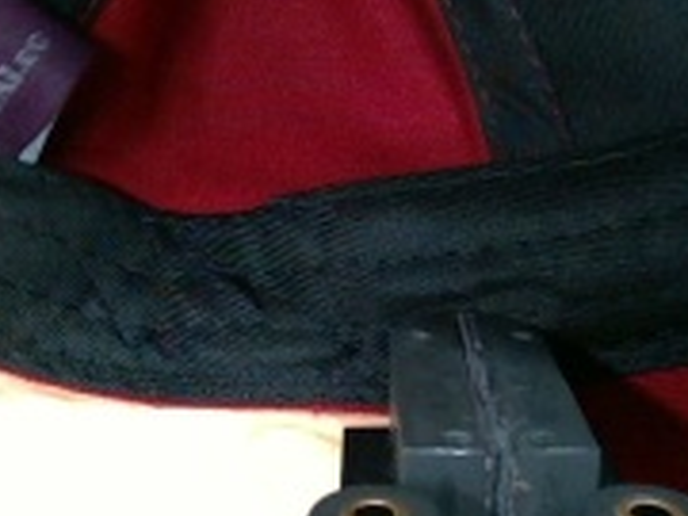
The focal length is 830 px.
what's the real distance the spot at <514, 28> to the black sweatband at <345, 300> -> around 4.7 centimeters
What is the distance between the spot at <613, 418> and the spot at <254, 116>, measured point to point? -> around 6.9 centimeters
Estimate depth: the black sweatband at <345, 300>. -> around 11.2 centimeters
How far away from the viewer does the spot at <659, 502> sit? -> around 6.9 centimeters
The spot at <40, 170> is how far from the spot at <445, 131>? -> around 5.9 centimeters
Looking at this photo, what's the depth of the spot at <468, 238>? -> around 10.4 centimeters
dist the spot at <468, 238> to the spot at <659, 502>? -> around 4.4 centimeters
